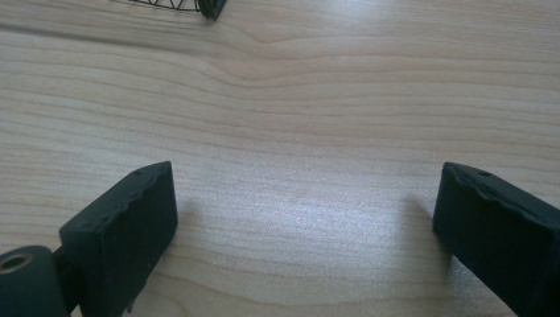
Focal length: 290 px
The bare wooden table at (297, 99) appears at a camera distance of 12.6 cm.
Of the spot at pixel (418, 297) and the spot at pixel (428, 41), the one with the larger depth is the spot at pixel (428, 41).
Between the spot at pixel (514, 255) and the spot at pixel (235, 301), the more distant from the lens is the spot at pixel (235, 301).
